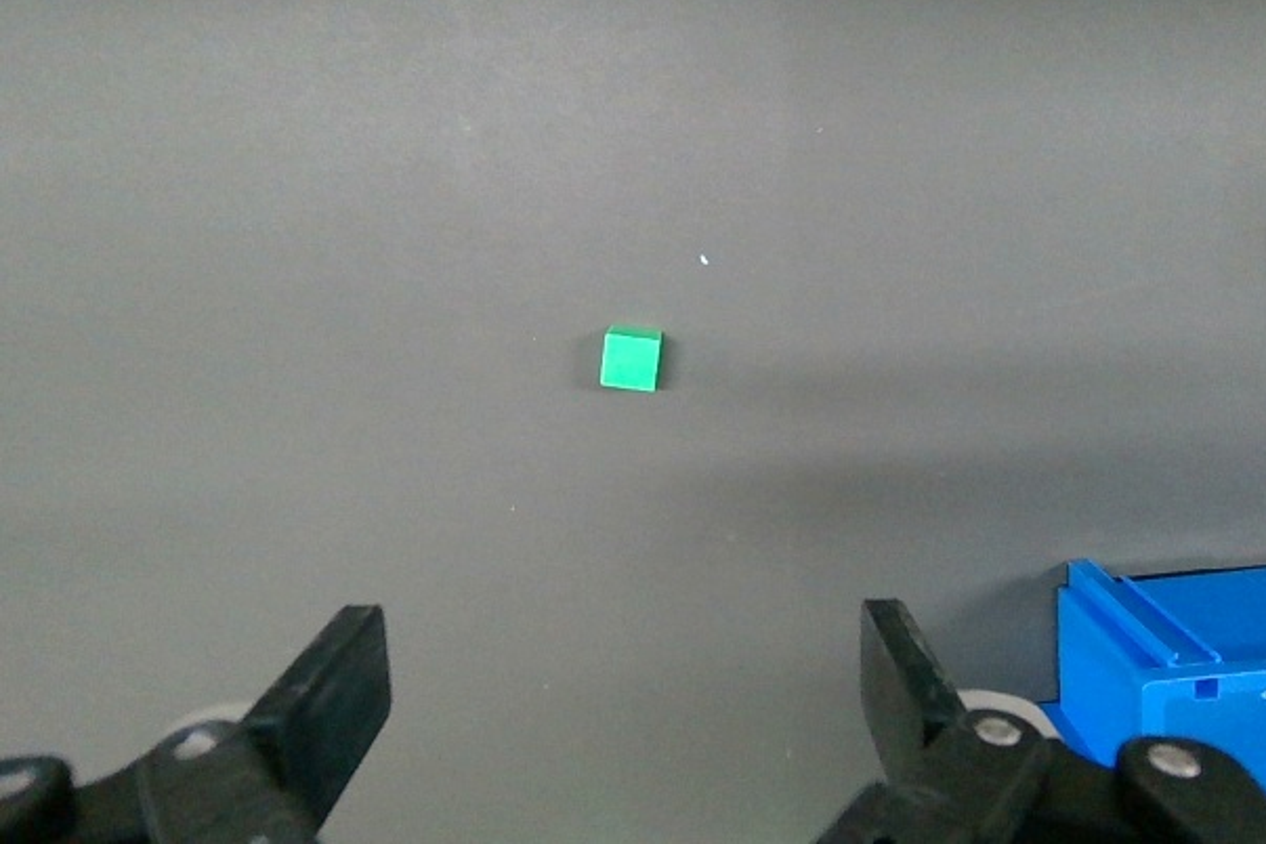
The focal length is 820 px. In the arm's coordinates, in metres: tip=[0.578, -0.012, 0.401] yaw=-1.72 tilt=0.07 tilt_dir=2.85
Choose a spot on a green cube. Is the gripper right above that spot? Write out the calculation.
Green cube: pixel (633, 349)
Going straight down, the gripper lands at: (670, 343)
Error right in the image ~ -0.025 m
Error up in the image ~ -0.001 m
Image right, in the arm's axes = (cos(yaw), sin(yaw)) = (cos(-1.72), sin(-1.72)) = (-0.149, -0.989)
Image up, in the arm's axes = (-sin(yaw), cos(yaw)) = (0.989, -0.149)
Move = error right * image right + error up * image up = -0.025 * (-0.149, -0.989) + (-0.001) * (0.989, -0.149) = (0.003, 0.025) m
New position = tip + move = (0.578, -0.012) + (0.003, 0.025) = (0.581, 0.013) m
Distance to move = sqrt(0.003**2 + 0.025**2) = 0.025 m
Lined up (within 0.02 m)? 0.025 >= 0.02, so no
